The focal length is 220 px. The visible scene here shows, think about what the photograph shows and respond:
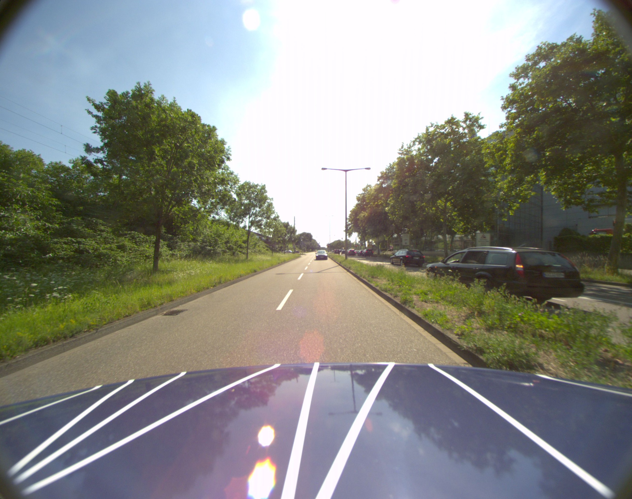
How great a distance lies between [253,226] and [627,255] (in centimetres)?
3370

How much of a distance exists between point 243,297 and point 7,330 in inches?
200

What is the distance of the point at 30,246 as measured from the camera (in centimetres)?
869

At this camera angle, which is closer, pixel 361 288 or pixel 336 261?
pixel 361 288

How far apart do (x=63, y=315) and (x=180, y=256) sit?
14668mm

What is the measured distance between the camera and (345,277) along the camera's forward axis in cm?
1254

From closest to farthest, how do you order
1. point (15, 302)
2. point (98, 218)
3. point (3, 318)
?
point (3, 318) → point (15, 302) → point (98, 218)

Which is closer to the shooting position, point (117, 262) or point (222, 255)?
point (117, 262)

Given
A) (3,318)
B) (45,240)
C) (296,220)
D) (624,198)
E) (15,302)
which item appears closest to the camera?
(3,318)

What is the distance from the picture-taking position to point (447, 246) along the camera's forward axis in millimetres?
26097

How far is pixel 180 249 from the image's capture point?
59.8ft

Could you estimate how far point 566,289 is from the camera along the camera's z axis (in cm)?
432

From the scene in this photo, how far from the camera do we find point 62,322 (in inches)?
164

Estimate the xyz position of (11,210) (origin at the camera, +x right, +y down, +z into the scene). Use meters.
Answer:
(-13.06, -1.75, 9.47)

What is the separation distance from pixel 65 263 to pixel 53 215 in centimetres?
442

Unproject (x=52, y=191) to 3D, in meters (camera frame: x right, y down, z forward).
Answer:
(-16.04, -3.65, 13.46)

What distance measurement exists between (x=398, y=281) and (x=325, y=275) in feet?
19.5

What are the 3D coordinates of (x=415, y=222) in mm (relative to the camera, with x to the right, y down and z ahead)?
(13815, -4083, 31210)

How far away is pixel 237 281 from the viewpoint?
11.5m

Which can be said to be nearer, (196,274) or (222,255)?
(196,274)

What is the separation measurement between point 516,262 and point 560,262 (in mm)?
894

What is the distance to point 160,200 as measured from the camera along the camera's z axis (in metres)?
9.88

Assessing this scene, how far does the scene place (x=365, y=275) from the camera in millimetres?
10902
